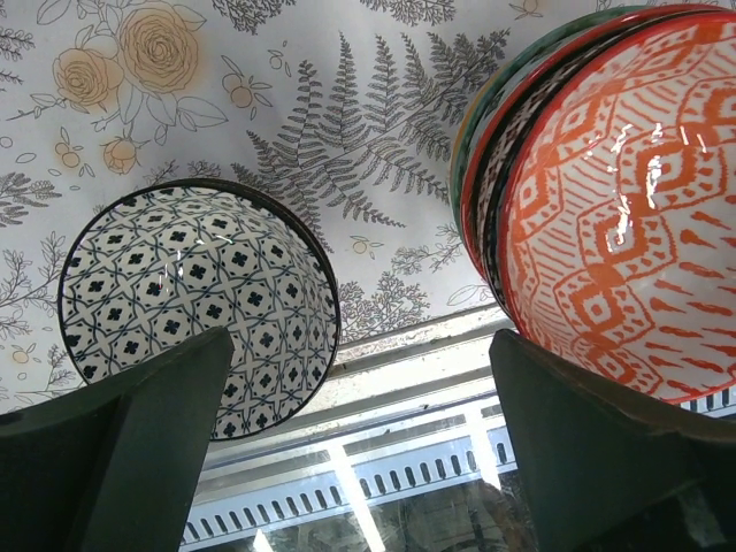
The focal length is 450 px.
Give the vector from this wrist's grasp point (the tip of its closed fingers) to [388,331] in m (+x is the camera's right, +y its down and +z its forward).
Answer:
(0.015, 0.011, 0.126)

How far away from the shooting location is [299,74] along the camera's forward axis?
0.735 feet

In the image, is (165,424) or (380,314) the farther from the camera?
(380,314)

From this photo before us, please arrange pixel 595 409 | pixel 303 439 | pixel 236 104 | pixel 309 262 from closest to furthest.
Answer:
pixel 595 409, pixel 309 262, pixel 236 104, pixel 303 439

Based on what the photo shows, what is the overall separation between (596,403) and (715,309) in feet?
0.380

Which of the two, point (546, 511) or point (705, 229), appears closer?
point (546, 511)

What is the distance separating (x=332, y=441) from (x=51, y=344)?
18.6 cm

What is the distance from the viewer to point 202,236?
0.717ft

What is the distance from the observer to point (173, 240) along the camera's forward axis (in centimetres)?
21.3

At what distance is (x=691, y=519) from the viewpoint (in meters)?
0.061

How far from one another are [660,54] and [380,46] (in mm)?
131

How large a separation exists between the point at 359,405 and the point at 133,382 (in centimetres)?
20.9

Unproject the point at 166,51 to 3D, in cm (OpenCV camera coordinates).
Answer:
(-10.1, -11.4, 21.8)

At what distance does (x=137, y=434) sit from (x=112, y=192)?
19.2 cm

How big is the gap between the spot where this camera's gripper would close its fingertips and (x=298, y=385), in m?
0.069

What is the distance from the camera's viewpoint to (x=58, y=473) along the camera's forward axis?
69 mm

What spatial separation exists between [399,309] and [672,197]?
149 mm

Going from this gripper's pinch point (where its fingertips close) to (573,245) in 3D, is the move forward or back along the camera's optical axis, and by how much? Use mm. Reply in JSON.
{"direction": "forward", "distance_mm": 32}

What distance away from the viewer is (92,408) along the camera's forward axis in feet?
0.268

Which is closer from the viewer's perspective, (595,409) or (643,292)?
(595,409)

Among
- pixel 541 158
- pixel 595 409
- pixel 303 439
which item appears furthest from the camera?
pixel 303 439

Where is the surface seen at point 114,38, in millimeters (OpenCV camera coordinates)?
(-125, -119, 215)

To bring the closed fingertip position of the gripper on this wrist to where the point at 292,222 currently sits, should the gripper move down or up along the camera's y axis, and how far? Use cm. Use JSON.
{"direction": "up", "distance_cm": 4.3}

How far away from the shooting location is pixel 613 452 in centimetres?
7.9

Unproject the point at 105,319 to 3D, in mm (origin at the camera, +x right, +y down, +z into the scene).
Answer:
(-118, 16, 197)

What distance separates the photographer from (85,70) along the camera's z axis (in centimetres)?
21.9

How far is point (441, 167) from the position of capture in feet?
0.796
